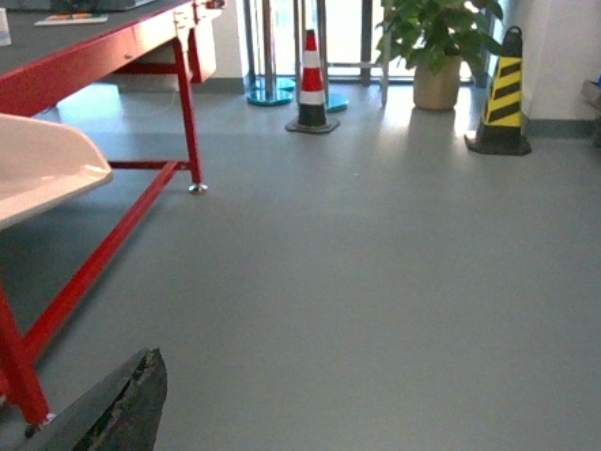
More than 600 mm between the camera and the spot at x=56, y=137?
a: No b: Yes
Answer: a
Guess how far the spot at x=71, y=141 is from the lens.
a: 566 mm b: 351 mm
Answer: b
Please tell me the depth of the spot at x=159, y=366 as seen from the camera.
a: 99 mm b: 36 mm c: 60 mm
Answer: a
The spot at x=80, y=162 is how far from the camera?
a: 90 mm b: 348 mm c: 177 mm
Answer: b
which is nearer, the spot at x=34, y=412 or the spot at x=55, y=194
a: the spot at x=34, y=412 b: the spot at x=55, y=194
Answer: b
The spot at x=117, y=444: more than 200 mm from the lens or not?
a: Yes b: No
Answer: b
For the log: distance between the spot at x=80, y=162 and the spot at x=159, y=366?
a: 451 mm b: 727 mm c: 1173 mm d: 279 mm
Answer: d
